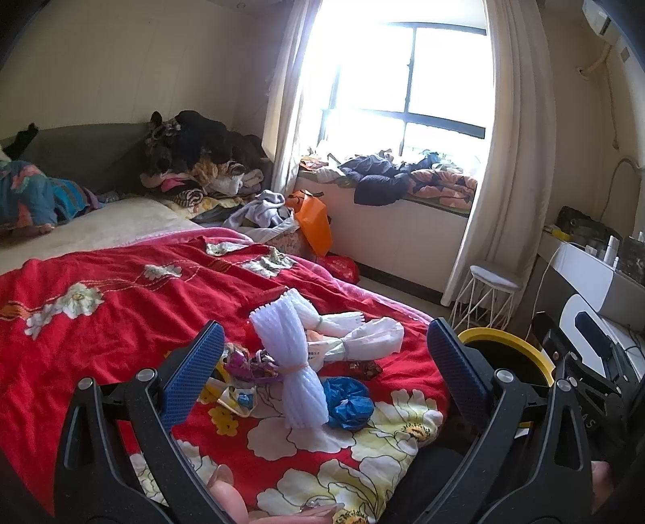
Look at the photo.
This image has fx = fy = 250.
I want to know how far the red bag @ column 343, row 268 is from the camera. In centimeters, please. Number only.
173
In terms of distance to the camera, which is greater: the white stool or the orange bag @ column 310, row 211?
orange bag
What is the Euclidean distance between the orange bag @ column 310, row 211 and the red bag @ column 343, row 268 (centimeters)? Number only.
45
How long is it, the orange bag @ column 310, row 211 (centimeters)? Number only.
49
